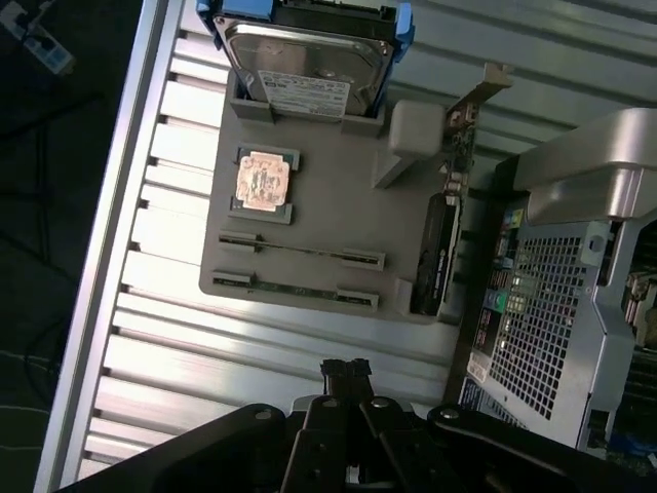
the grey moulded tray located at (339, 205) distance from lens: 36.1 cm.
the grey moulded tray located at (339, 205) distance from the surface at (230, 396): 20.2 cm.
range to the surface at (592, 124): 23.2 cm.
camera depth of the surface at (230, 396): 37.2 cm.
